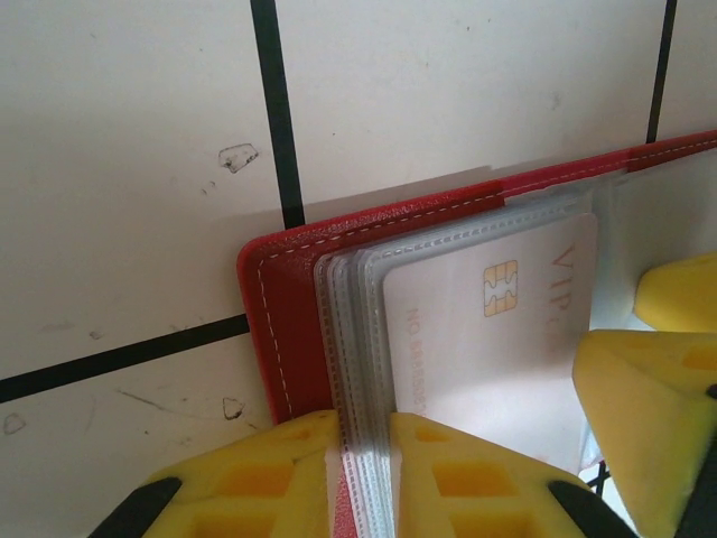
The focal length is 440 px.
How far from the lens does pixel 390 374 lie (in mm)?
90

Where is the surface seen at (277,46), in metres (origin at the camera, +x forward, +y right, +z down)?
(0.071, -0.013, -0.036)

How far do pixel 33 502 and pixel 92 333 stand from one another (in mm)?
33

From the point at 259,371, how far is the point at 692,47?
0.436ft

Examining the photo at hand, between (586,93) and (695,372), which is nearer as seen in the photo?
(695,372)

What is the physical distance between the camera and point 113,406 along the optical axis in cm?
7.7

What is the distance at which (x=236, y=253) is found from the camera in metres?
0.08

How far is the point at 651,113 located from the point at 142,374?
13.3cm

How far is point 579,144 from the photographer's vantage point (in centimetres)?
10.6

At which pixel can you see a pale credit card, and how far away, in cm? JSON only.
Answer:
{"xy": [482, 337], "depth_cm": 9.7}

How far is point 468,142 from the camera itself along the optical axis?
0.303 feet

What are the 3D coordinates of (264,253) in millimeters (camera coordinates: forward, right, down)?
(78, -16, -3)

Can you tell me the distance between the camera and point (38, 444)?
74mm

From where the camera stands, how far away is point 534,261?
0.10 m

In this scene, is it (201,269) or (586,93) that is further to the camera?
(586,93)

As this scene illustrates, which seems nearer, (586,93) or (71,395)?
(71,395)

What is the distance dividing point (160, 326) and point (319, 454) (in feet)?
0.11

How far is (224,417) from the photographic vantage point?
8.7cm
